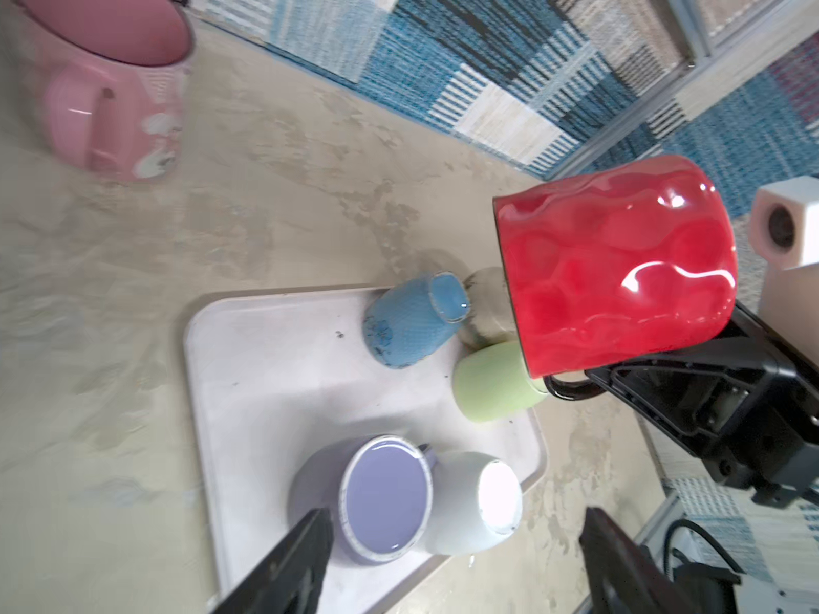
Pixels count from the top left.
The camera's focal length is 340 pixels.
If the pink mug @ (106, 80) is going to bump into the glossy red ceramic mug @ (618, 246) by moving sideways, it has to move which way in the picture, left or right?
Right.
If the photo were rotated 180 degrees, which side of the pink mug @ (106, 80) would the glossy red ceramic mug @ (618, 246) be on, left or right?
Left.
